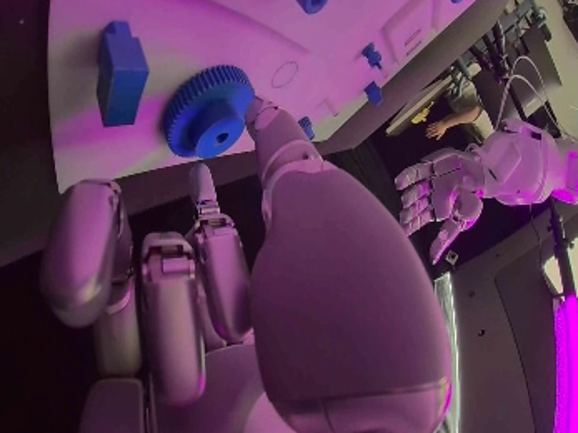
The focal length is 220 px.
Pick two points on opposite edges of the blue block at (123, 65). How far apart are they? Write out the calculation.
Actual size ≈ 3.0 cm
Edge pixels: (123, 22), (123, 125)
Size in the image = 125 − 22 = 103 px
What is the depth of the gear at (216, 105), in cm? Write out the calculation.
Actual size ≈ 5.5 cm
Edge pixels: (171, 150), (246, 76)
Size in the image = √((246 − 171)² + (150 − 76)²) = 105 px
Depth = focal length × actual size ÷ size in the image = 220 × 5.5 ÷ 105 = 11.5 cm
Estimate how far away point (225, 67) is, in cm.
11.1
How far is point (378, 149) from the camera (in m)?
2.15
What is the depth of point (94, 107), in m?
0.08
